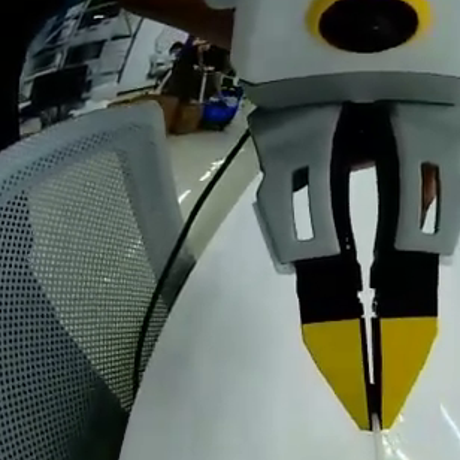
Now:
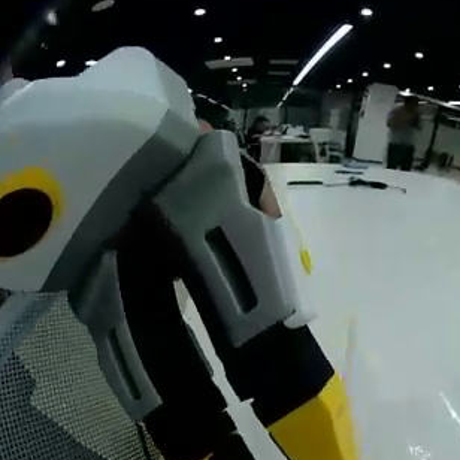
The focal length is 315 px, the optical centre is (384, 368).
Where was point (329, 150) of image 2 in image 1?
hidden
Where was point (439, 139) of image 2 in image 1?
out of view
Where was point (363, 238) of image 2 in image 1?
hidden
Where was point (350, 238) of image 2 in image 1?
hidden
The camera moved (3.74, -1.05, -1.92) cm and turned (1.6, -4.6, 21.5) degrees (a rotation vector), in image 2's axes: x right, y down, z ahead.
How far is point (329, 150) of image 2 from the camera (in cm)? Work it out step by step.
In image 1: hidden, so can't triangulate
Depth ≈ 397.1 cm
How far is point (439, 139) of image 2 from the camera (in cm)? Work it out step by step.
In image 1: out of view, so can't triangulate
Depth ≈ 432.4 cm
